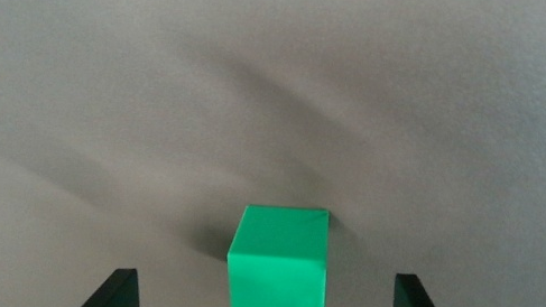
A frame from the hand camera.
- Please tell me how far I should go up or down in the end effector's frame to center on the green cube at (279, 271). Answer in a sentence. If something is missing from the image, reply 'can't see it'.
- Move 2.0 centimetres up.
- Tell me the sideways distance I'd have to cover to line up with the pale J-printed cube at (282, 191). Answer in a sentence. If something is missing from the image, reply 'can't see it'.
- can't see it
